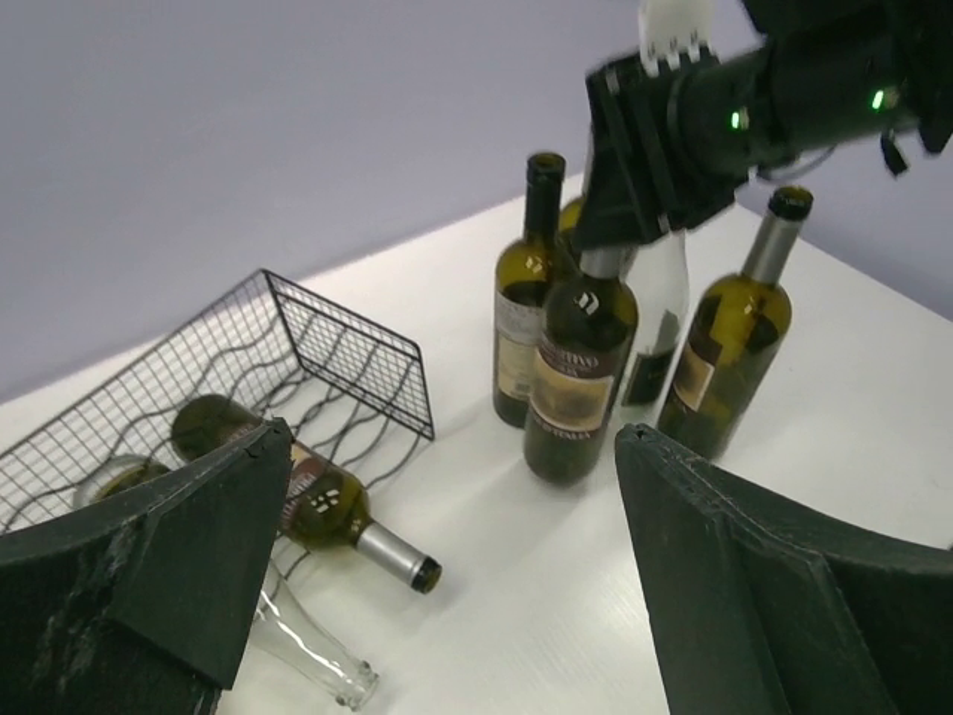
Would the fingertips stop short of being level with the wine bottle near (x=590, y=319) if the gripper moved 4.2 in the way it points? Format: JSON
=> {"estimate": true}
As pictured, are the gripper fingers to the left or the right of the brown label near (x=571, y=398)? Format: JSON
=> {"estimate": "left"}
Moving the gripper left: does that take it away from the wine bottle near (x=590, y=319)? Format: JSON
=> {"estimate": true}
